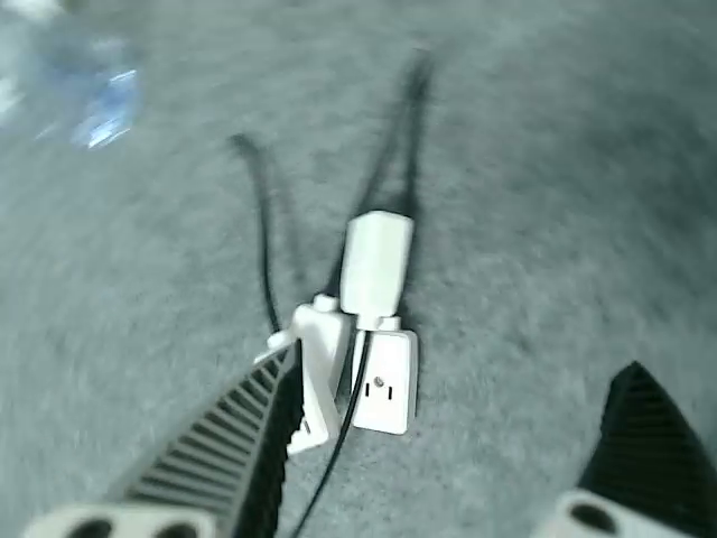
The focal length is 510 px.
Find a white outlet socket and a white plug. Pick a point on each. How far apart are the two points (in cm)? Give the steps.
White outlet socket: at (387, 382), depth ≈ 23.8 cm
White plug: at (378, 261), depth ≈ 23.1 cm
Difference in the image plane ≈ 5.7 cm
Depth difference = 23.8 - 23.1 = 0.7 cm
Distance = sqrt(difference in the image plane^2 + depth difference^2) = sqrt(5.7^2 + 0.7^2) = 5.7 cm
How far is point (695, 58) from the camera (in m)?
0.208
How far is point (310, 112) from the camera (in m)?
0.269
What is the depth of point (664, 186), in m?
0.214
